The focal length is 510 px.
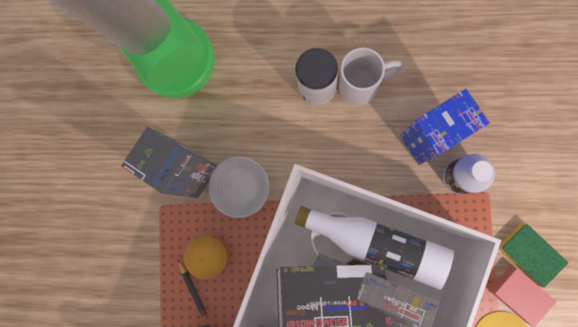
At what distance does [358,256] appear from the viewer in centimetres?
75.0

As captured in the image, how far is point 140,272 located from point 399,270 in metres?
0.449

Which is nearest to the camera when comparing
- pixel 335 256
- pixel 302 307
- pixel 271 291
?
pixel 302 307

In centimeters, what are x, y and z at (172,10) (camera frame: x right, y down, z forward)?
(-17.9, -23.4, 78.4)

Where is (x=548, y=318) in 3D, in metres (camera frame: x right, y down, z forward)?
(0.426, 0.255, 0.843)

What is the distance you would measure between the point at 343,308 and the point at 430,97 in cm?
40.3

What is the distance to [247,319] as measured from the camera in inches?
32.67

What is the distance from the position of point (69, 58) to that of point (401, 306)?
722 millimetres

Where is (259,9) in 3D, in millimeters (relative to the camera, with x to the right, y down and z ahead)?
(-54, -278, 928)

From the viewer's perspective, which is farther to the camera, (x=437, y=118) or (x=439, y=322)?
(x=439, y=322)

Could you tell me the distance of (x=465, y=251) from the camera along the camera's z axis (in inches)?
32.12

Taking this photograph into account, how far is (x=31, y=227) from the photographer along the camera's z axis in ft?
3.013

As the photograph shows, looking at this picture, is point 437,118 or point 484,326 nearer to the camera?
point 437,118

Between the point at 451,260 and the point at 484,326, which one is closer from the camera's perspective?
the point at 451,260

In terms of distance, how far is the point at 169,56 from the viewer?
0.758 metres

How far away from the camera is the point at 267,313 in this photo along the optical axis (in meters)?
0.872

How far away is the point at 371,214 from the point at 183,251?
0.333 metres

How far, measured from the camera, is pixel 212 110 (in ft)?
3.006

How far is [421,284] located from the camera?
2.817 ft

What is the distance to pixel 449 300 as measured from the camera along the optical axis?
806 mm

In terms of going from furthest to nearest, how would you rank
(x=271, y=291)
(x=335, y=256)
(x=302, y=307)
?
(x=271, y=291), (x=335, y=256), (x=302, y=307)

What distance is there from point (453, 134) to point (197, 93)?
1.479 feet

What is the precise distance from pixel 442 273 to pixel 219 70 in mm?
510
